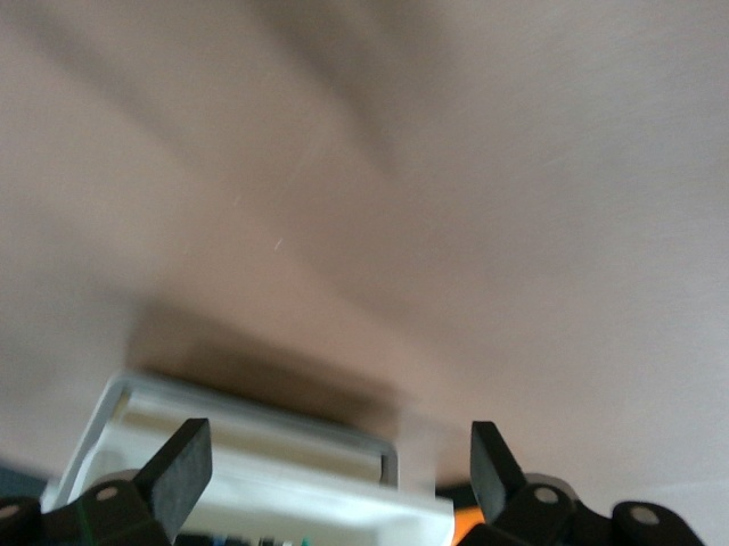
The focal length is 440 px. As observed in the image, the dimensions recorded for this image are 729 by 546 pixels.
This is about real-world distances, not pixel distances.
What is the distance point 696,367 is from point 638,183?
0.598ft

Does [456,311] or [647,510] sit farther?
[456,311]

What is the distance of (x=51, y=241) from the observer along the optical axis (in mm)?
273

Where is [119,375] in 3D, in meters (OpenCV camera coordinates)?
(-0.229, 0.090, 0.403)

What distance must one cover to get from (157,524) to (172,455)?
39 mm

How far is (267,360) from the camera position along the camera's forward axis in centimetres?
35.6

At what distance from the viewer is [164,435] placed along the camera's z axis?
1.251 feet

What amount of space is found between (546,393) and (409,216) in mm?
212

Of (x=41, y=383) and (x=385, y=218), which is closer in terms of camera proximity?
(x=385, y=218)

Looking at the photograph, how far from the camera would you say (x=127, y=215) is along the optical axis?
24.9 centimetres

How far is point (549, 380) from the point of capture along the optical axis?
33.7 cm

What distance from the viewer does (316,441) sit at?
16.87 inches

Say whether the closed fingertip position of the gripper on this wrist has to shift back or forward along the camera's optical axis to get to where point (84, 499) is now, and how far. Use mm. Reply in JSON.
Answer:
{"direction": "back", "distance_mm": 61}

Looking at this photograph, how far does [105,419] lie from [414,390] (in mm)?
253

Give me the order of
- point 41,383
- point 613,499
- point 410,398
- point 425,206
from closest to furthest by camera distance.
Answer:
point 425,206
point 410,398
point 41,383
point 613,499

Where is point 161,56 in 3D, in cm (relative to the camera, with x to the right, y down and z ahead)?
(-8.5, -9.1, 18.0)

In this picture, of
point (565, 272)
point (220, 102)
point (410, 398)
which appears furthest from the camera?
point (410, 398)

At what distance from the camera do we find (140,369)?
1.279 ft

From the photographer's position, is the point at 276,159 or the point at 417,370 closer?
the point at 276,159

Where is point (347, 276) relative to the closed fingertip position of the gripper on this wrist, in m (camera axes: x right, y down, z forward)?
(-0.002, -0.063, 0.106)

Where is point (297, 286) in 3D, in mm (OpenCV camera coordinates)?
(-45, 5, 282)

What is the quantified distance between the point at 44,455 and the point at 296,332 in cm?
52.5

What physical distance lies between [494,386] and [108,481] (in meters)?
0.296

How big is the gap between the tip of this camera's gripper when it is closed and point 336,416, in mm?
272

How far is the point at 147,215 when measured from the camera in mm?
248

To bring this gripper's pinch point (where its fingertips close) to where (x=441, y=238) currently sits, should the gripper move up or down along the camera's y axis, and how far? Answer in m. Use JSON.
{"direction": "up", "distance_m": 0.084}

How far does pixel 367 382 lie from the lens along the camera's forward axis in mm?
368
